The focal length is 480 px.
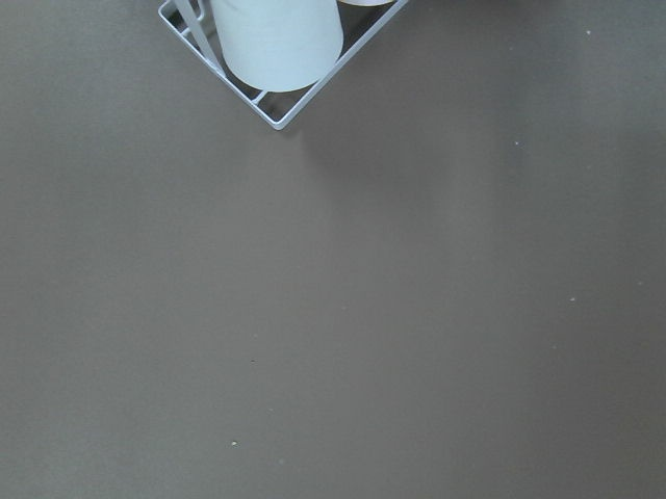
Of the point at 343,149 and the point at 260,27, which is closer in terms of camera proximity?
the point at 260,27

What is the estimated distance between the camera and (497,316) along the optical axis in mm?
371

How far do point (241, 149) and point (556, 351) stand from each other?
288 millimetres

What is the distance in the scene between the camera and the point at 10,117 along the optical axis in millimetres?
380

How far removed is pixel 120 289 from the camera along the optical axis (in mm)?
371

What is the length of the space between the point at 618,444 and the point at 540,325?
106 millimetres

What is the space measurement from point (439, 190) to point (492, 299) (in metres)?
0.09

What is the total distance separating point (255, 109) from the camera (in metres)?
0.38

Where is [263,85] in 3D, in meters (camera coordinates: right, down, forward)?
(-0.042, -0.100, 0.291)

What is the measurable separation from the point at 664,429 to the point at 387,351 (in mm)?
218

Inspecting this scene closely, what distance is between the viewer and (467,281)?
0.37 metres

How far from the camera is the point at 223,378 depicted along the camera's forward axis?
0.37 m

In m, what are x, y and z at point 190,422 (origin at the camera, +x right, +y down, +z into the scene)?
(-0.107, 0.128, 0.364)

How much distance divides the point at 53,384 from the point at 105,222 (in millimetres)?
128

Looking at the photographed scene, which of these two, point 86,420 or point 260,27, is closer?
point 260,27

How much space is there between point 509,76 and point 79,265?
0.37 meters

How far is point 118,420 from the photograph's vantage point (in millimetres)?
364

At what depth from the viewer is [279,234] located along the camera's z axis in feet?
1.23

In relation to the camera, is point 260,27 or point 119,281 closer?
point 260,27

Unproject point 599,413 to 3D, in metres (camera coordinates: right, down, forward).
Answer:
(0.202, 0.122, 0.366)

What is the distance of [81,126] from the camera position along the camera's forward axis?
1.247 ft
